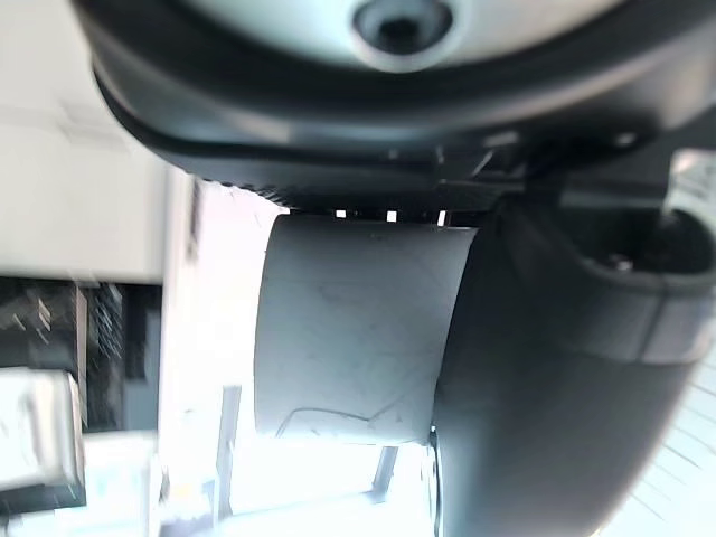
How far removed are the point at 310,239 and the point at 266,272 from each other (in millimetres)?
13

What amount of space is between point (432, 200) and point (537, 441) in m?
0.05

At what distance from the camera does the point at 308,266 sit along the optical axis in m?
0.08

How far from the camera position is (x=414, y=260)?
78 mm

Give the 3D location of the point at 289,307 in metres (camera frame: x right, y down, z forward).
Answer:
(-0.019, 0.005, 0.076)

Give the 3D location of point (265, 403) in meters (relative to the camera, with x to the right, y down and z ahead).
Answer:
(-0.025, 0.027, 0.077)

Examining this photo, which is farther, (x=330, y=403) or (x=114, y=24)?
(x=330, y=403)

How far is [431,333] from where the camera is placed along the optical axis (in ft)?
0.24

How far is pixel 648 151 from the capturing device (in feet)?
0.15

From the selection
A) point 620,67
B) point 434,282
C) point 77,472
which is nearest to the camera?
point 620,67

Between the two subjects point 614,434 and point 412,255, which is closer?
point 614,434

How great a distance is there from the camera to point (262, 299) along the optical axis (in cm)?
7.6

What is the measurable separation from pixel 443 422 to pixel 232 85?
68 millimetres

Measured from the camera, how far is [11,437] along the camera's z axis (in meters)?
0.76

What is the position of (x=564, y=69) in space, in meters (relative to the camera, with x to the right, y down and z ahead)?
(0.023, -0.026, 0.040)

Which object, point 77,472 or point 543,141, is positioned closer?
point 543,141

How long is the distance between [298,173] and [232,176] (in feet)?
0.04

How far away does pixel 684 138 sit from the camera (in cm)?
4.4

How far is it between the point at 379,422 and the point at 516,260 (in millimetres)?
48

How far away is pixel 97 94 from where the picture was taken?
2.904 feet

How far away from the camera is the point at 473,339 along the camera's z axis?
0.191 feet

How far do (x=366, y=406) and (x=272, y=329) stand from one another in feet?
0.09

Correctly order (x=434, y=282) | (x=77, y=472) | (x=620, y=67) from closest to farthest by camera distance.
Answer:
(x=620, y=67), (x=434, y=282), (x=77, y=472)
